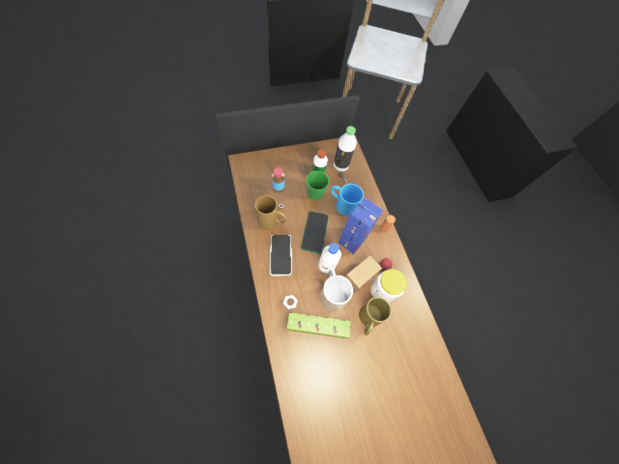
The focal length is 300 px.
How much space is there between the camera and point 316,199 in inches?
43.88

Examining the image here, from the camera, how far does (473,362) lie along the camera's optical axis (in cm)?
152.0

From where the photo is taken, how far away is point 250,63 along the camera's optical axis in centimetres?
233.1

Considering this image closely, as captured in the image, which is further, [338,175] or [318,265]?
[338,175]

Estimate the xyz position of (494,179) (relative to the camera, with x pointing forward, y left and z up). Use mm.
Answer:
(1865, -1141, 325)

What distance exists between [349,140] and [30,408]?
5.641 ft

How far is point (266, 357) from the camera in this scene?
1452mm

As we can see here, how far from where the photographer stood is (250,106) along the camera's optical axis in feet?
7.015

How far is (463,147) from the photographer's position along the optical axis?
2059 millimetres

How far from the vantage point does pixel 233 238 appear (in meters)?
1.700

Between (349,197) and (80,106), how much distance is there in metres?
2.013

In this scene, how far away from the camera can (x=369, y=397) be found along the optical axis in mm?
853

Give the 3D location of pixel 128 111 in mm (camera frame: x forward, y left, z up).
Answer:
(2026, 1214, 806)

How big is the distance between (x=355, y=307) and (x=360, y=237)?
0.227 meters

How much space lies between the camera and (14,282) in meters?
1.500

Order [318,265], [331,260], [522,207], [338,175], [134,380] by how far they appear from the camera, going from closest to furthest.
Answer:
[331,260], [318,265], [338,175], [134,380], [522,207]

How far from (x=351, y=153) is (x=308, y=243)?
366 millimetres

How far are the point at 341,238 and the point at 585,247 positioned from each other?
181.6 cm

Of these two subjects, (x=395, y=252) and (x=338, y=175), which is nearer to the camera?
(x=395, y=252)

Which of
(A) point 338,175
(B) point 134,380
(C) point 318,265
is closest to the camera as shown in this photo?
(C) point 318,265

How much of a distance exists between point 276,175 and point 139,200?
112.5 centimetres

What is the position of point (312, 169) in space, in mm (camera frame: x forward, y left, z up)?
(1136, -13, 234)

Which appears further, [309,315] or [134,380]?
[134,380]
